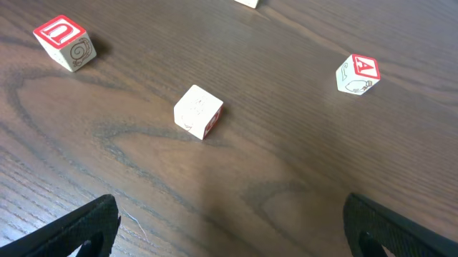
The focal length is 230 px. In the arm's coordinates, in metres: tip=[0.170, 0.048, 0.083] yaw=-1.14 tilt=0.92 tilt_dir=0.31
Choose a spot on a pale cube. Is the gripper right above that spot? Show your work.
Pale cube: pixel (358, 73)
Where the gripper would land: (206, 228)
Error right in the picture ≈ 0.148 m
Error up in the picture ≈ 0.149 m
Picture right, in the arm's axes = (cos(yaw), sin(yaw)) = (cos(-1.14), sin(-1.14)) = (0.418, -0.909)
Picture up, in the arm's axes = (-sin(yaw), cos(yaw)) = (0.909, 0.418)
Move = error right × picture right + error up × picture up = 0.148 × (0.418, -0.909) + 0.149 × (0.909, 0.418) = (0.197, -0.072) m
Goal = tip + move = (0.170, 0.048) + (0.197, -0.072) = (0.367, -0.024) m
Distance to move = √(0.197² + (-0.072)²) = 0.210 m
Lined up (within 0.02 m)? 0.210 ≥ 0.02, so no
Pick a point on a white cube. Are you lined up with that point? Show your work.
White cube: pixel (61, 35)
Where the gripper would land: (206, 228)
Error right in the picture ≈ -0.135 m
Error up in the picture ≈ 0.145 m
Picture right, in the arm's axes = (cos(yaw), sin(yaw)) = (cos(-1.14), sin(-1.14)) = (0.418, -0.909)
Picture up, in the arm's axes = (-sin(yaw), cos(yaw)) = (0.909, 0.418)
Move = error right × picture right + error up × picture up = -0.135 × (0.418, -0.909) + 0.145 × (0.909, 0.418) = (0.075, 0.183) m
Goal = tip + move = (0.170, 0.048) + (0.075, 0.183) = (0.245, 0.231) m
Distance to move = √(0.075² + 0.183²) = 0.198 m
Lined up (within 0.02 m)? 0.198 ≥ 0.02, so no
